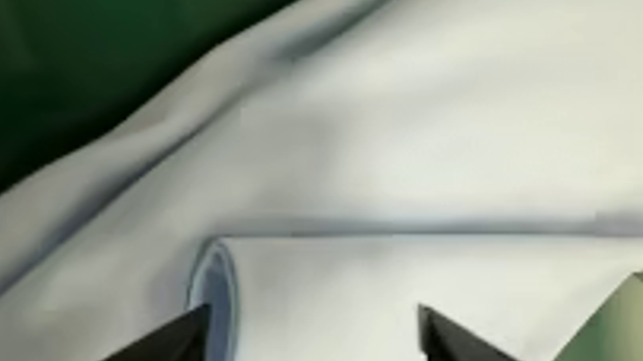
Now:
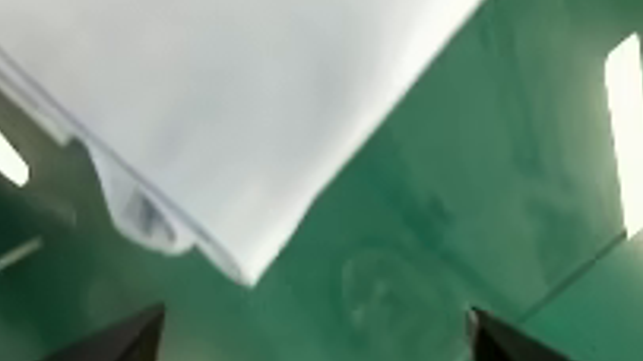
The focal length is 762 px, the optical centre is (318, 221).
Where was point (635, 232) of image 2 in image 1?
out of view
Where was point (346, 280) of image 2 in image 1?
out of view
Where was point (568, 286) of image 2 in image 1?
out of view
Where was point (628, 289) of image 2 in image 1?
out of view
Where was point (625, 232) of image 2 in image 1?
out of view
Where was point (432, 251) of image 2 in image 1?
out of view
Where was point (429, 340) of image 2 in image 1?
out of view
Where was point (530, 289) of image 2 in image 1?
out of view
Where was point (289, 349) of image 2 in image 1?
out of view
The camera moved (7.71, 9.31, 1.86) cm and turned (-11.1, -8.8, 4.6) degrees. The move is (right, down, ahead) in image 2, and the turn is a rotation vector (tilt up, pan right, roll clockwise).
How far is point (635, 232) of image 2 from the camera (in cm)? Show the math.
In image 1: out of view, so can't triangulate
Depth ~ 43.0 cm
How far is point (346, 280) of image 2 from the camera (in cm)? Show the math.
In image 1: out of view, so can't triangulate
Depth ~ 35.2 cm
